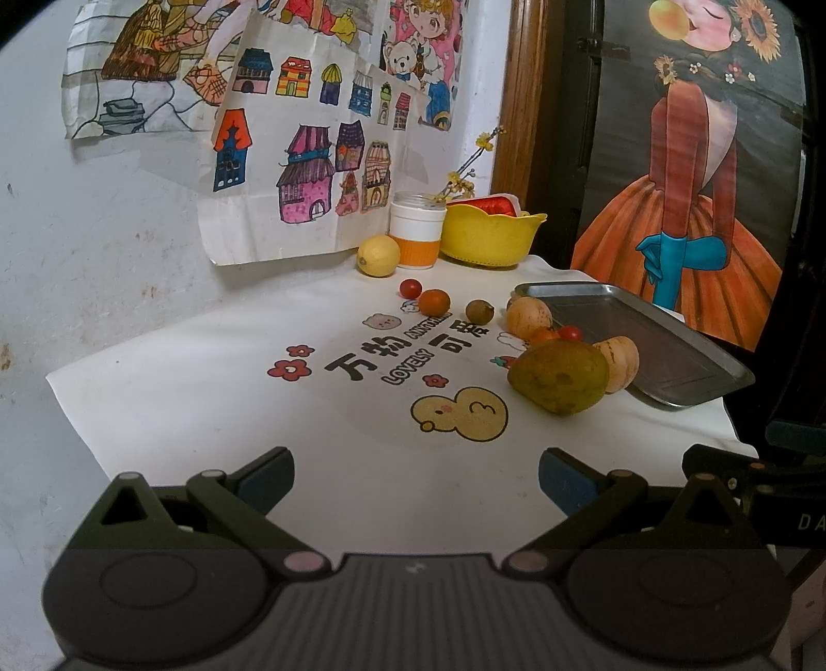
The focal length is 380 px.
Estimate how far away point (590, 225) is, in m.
0.84
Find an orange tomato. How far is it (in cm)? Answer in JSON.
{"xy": [433, 302], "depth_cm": 38.3}
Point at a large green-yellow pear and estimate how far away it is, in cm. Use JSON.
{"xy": [559, 376], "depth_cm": 23.2}
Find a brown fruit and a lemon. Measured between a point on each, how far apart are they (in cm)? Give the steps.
Brown fruit: at (479, 312), depth ≈ 37.7 cm
Lemon: at (379, 255), depth ≈ 47.1 cm
Gap across the image ≈ 13.8 cm
Depth gap = 47.1 − 37.7 = 9.4 cm
Total distance = √(gap across the image² + depth gap²) = √(13.8² + 9.4²) = 16.7 cm
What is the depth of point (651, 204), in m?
0.75
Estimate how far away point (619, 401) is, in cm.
28.0
